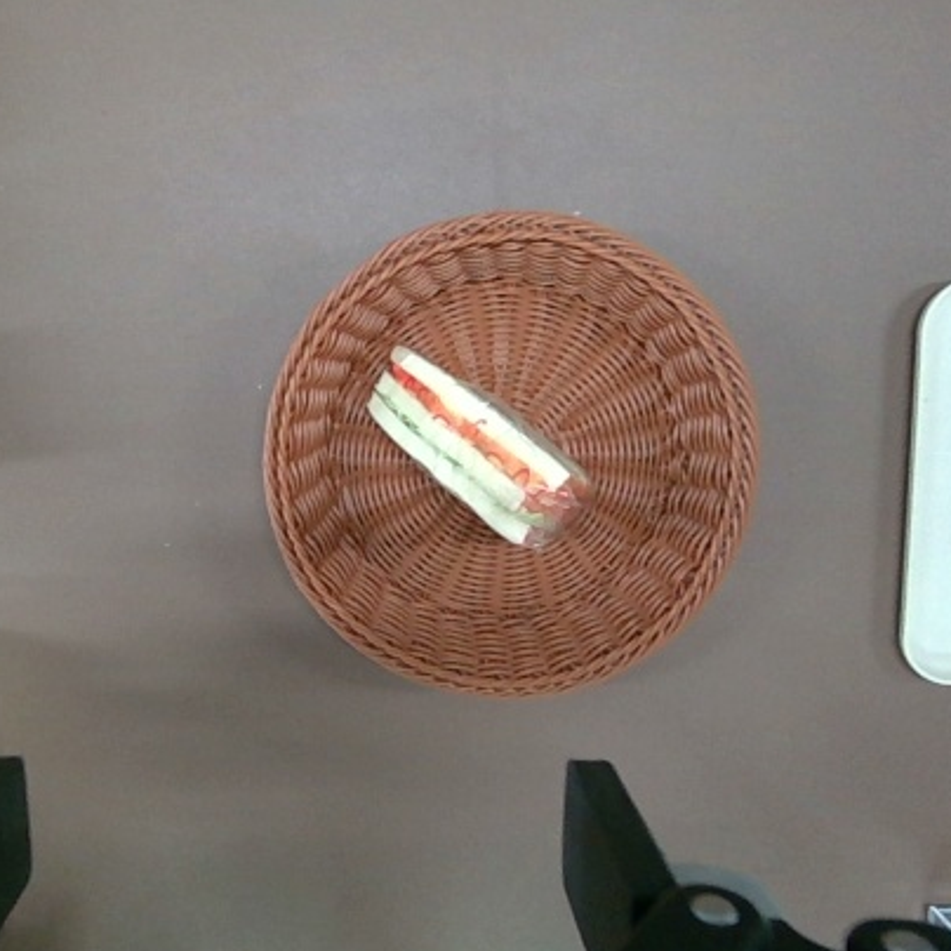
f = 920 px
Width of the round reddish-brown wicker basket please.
11.4 in.

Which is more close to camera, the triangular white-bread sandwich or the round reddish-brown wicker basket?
The triangular white-bread sandwich.

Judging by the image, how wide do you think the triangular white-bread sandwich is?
2.1 in.

